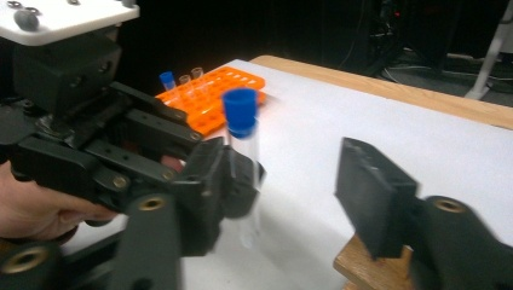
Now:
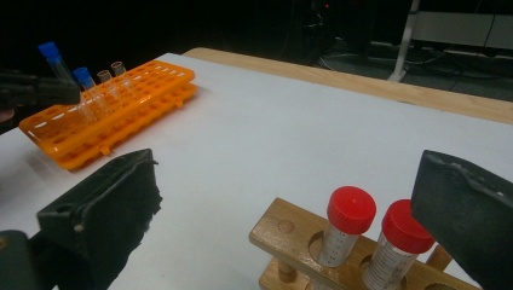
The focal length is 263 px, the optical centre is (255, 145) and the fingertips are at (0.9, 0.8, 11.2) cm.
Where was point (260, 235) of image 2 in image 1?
[347, 262]
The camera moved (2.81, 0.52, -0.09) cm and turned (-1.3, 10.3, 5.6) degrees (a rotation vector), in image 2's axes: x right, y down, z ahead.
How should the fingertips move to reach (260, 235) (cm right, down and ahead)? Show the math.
In image 1: (347, 262)
Lens distortion: small
Without the rotation = (347, 262) rotated by (1.3, -10.3, -5.6) degrees = (306, 243)
Shift in x = 306 - 260 = 46 px
Pixels from centre = 306 - 255 = 51 px
Depth = (focal length × move right - pixels from centre × move ahead) / shift = (263 × 2.81 - 51 × (-0.09)) / 46 = (739.03 - (-4.59)) / 46 = 743.62 / 46 = 16.2 cm
Right of the camera = (x - centre x) × depth / focal length = (260 - 255) × 16.2 / 263 = 0.3 cm
Down from the camera = (y - centre y) × depth / focal length = (235 - 145) × 16.2 / 263 = 5.5 cm
From the fingertips = (right, down, depth) - fingertips = (0.3, 5.5, 16.2) - (0.9, 0.8, 11.2) = (-0.6, 4.7, 5.0) cm
Between the fingers? no
